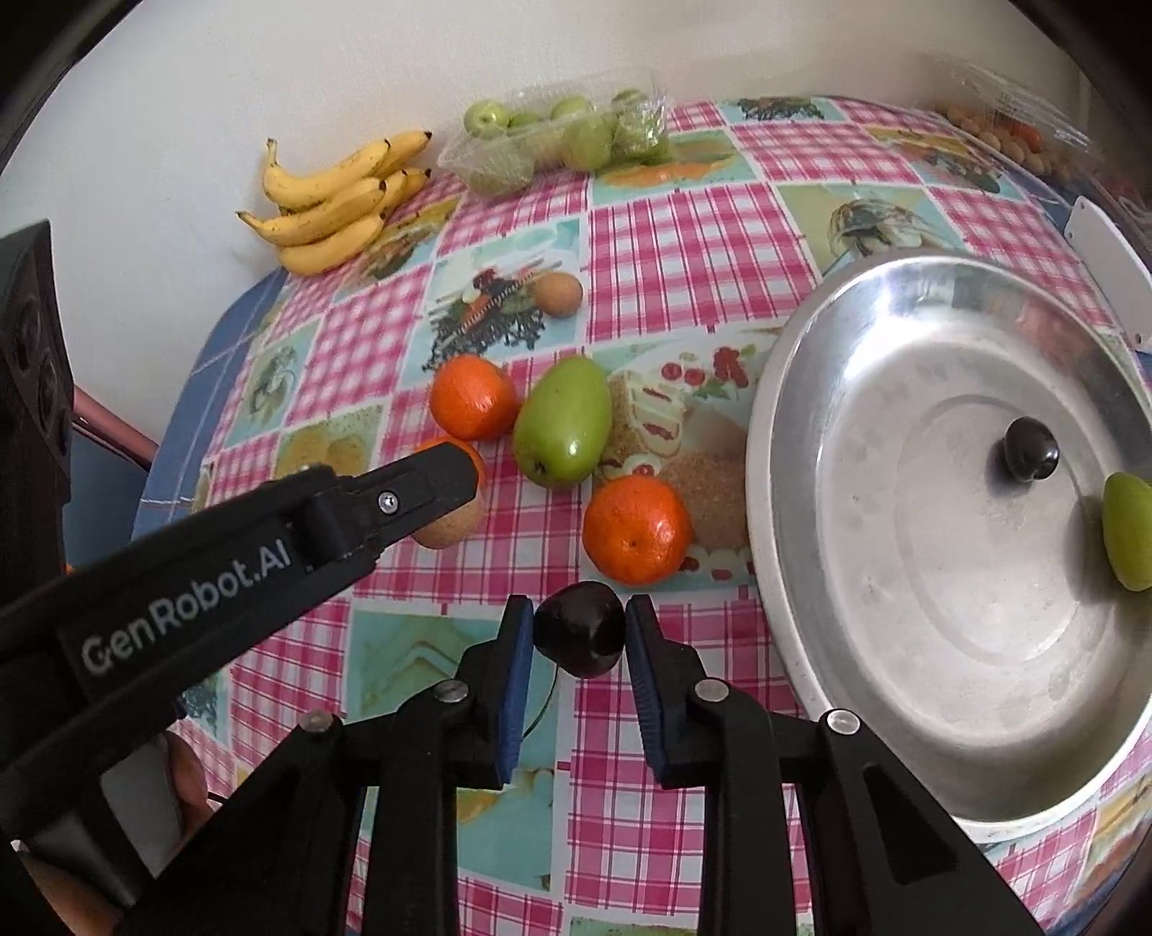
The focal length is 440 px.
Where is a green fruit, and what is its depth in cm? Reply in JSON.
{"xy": [561, 430], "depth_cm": 15.9}
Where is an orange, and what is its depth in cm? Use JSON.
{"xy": [638, 528], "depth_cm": 13.8}
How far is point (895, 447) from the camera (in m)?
0.14
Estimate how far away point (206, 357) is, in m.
0.49
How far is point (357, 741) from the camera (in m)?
0.07
